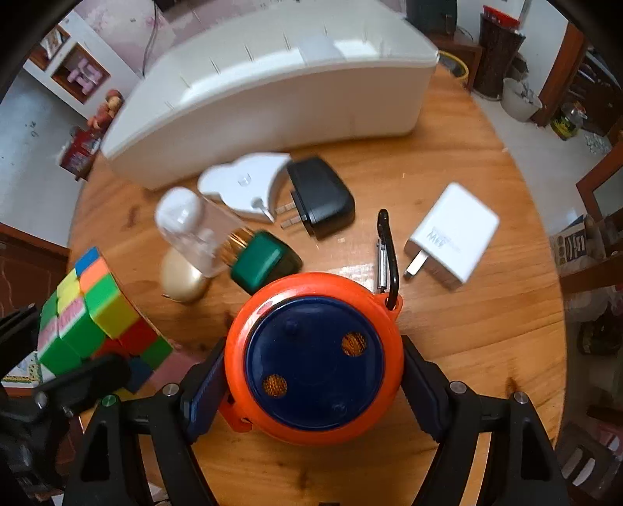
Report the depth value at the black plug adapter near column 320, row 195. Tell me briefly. Estimated at 151 millimetres.
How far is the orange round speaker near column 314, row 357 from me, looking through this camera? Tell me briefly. 90 millimetres.
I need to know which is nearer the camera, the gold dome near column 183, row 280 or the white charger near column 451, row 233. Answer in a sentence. The nearer one is the white charger.
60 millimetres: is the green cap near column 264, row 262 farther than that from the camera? yes
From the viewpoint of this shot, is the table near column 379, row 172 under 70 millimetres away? no
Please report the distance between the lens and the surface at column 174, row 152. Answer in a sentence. I'd say 163 millimetres.
